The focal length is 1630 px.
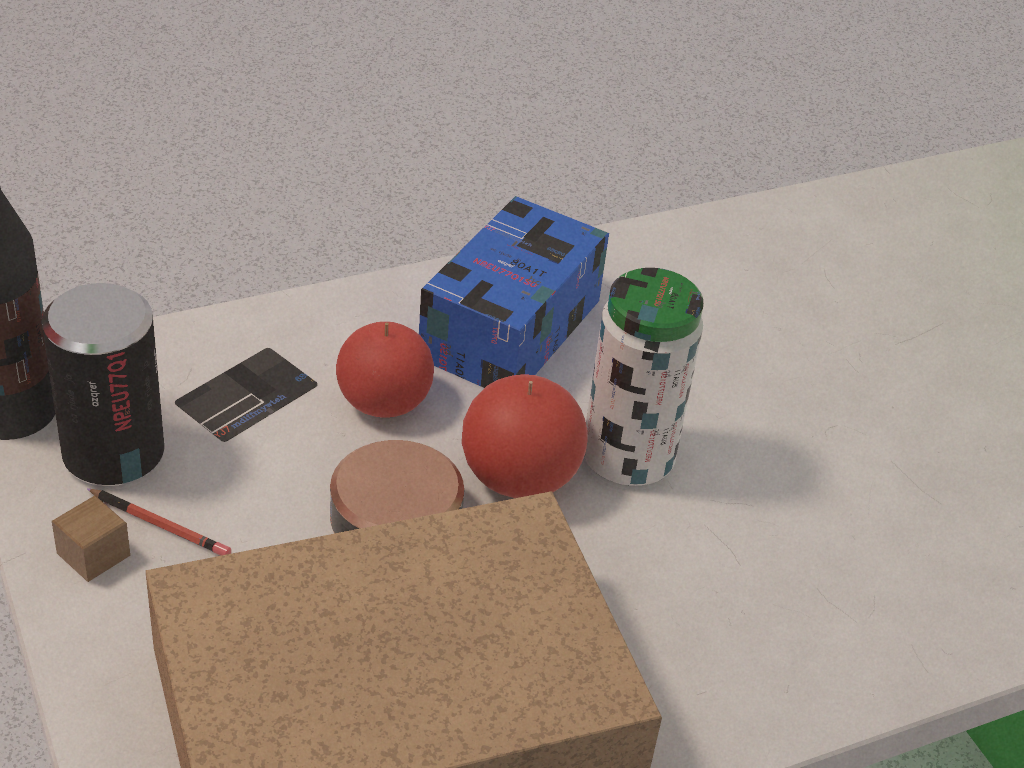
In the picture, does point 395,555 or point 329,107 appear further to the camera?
point 329,107

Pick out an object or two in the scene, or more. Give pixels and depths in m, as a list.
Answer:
- can (104, 383): 0.993 m
- box (512, 293): 1.132 m

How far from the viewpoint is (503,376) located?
3.732 ft

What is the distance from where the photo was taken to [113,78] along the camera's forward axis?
8.788ft

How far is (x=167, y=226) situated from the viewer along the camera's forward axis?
2.399m

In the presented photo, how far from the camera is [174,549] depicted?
1.022 metres

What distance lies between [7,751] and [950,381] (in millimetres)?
1070

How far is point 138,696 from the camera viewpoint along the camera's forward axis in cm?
93.8

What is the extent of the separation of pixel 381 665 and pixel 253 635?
0.072m

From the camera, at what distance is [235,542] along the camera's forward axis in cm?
103.0

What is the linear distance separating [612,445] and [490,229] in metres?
0.208

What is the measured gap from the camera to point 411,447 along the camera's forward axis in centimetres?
105.6

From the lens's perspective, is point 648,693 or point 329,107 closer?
point 648,693

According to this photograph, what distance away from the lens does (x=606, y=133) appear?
2.674 metres

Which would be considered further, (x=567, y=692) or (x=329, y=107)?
(x=329, y=107)

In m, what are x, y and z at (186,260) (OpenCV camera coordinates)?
(-0.468, -0.177, 2.344)

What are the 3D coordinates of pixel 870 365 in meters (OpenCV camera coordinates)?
(0.265, -0.014, 1.207)

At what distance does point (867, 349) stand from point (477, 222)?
1.304m
